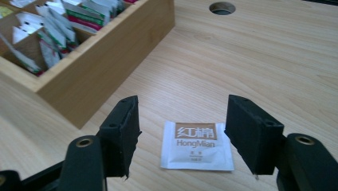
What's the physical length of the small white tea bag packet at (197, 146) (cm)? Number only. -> 7.1
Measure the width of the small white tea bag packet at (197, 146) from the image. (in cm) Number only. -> 4.8
